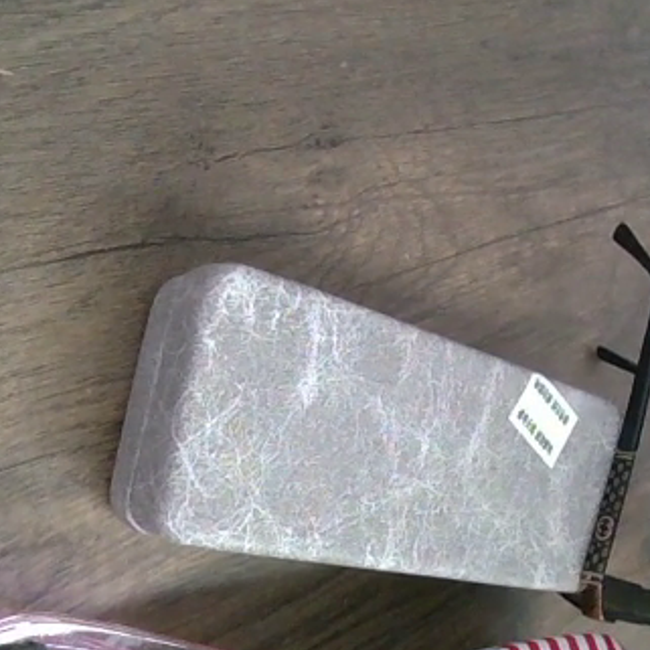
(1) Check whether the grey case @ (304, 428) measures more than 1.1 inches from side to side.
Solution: Yep.
